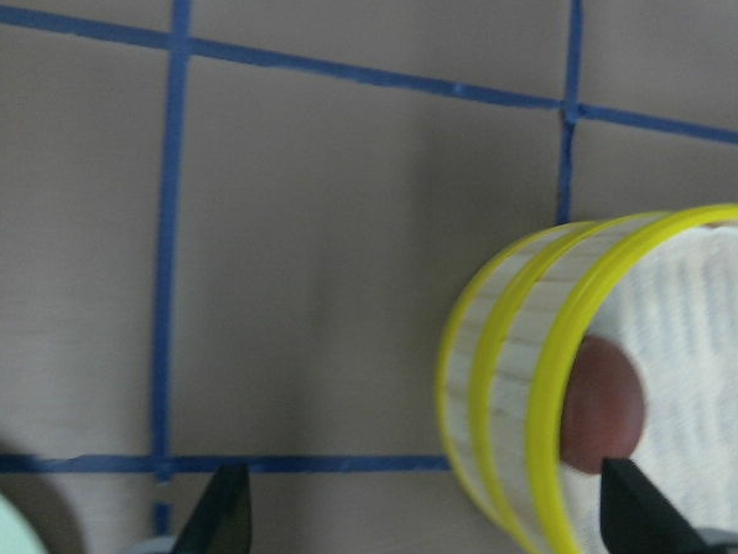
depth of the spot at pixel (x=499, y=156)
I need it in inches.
14.6 inches.

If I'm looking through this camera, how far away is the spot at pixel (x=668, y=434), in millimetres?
311 millimetres.

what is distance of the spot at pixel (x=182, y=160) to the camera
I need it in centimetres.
33.4 centimetres.

